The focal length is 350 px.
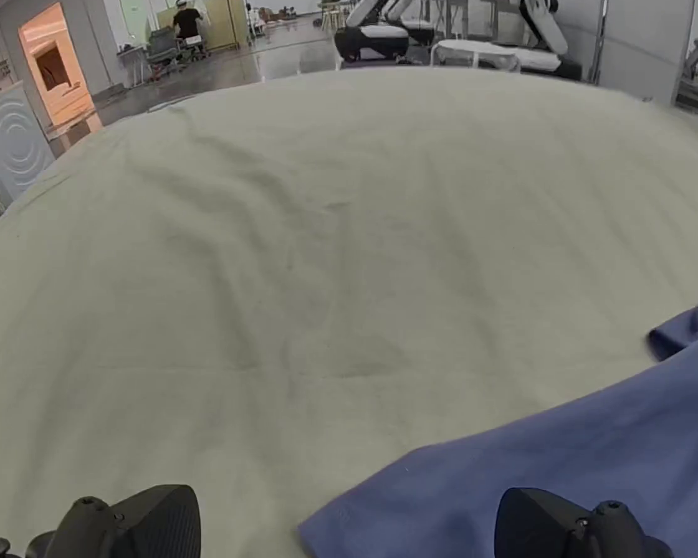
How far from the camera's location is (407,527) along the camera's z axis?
103 mm

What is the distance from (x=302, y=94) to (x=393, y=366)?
0.550 m

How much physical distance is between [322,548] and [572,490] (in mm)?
100

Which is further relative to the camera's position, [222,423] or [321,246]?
[321,246]

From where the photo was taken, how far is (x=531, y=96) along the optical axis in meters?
0.528

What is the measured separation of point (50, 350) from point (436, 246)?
278 millimetres

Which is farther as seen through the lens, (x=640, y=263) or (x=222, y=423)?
(x=640, y=263)

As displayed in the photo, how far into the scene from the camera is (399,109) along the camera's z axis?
444 mm

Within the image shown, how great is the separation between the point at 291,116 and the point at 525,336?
429 mm

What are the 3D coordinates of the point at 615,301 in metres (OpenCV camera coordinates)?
(0.160, 0.008, 0.175)

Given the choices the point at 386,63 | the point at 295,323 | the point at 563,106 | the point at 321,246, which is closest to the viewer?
the point at 295,323

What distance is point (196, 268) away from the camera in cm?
23.0

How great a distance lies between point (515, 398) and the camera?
139 millimetres

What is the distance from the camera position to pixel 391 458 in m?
0.126

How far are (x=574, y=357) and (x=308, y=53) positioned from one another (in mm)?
5271

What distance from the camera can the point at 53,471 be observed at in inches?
4.97

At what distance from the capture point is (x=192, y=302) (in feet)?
0.673

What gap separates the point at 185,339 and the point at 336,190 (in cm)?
16.6

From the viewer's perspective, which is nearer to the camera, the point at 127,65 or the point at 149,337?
the point at 149,337

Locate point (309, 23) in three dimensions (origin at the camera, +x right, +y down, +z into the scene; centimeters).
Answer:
(-78.1, -530.8, 614.6)

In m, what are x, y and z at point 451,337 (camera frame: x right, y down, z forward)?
(0.051, 0.028, 0.168)

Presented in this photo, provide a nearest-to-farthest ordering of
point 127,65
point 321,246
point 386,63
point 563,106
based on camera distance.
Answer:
point 321,246
point 563,106
point 386,63
point 127,65

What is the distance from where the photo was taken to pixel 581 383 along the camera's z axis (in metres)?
0.140
